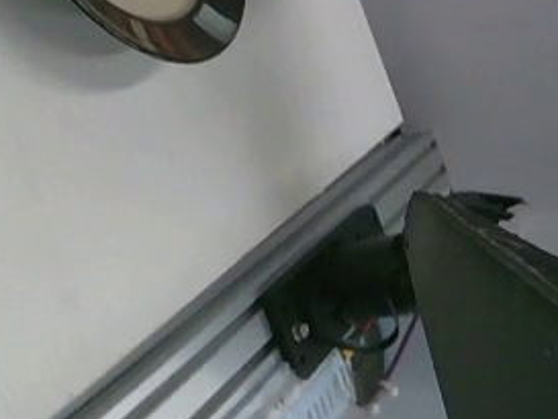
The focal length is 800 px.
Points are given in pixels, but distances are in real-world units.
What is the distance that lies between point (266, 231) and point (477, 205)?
15.1 cm

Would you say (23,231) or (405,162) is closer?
(23,231)

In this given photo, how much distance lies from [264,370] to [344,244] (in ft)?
0.439

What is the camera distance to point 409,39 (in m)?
0.899

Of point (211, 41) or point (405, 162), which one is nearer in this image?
point (211, 41)

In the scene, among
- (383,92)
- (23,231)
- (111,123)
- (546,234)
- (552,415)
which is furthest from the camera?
(383,92)

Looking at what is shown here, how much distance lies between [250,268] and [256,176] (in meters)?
0.073

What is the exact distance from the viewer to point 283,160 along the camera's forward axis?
0.649 meters

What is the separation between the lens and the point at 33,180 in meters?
0.429

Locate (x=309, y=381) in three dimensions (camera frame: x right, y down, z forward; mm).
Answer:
(21, 126, 623)

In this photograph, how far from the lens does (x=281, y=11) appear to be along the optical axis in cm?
68.7

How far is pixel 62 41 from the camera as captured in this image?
0.463m

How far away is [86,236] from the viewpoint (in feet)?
1.499

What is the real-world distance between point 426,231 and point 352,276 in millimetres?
482

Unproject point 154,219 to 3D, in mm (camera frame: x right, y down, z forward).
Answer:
(-79, 6, 508)

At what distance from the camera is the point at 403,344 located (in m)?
0.741

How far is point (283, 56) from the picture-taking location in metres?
0.677

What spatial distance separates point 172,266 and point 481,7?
0.505m

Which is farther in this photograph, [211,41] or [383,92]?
[383,92]

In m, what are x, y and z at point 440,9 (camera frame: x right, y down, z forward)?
(0.173, -0.216, 0.873)

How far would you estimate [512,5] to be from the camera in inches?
33.13

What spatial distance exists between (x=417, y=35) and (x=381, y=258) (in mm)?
369

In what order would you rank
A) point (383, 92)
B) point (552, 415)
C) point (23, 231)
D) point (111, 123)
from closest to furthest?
point (552, 415), point (23, 231), point (111, 123), point (383, 92)
